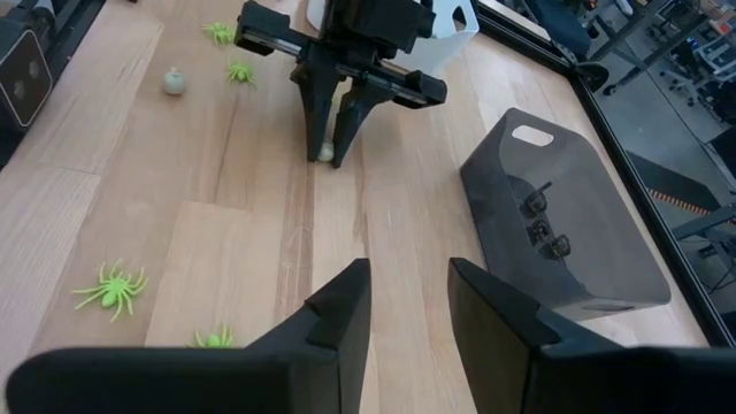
**Does the lime-green spider trinket at (213, 339) appear on the right-hand side relative to the gripper?
[A] No
[B] Yes**
[A]

